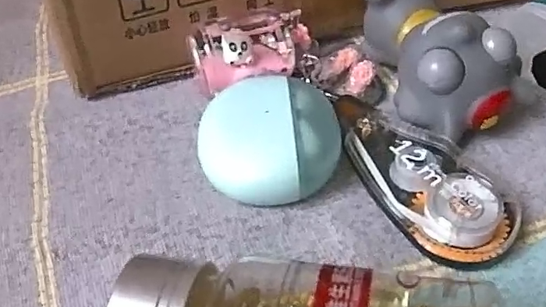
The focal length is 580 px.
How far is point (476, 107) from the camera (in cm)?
21.3
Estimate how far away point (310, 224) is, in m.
0.198
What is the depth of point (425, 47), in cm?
21.1
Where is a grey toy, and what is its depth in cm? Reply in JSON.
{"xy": [458, 68], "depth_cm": 20.7}
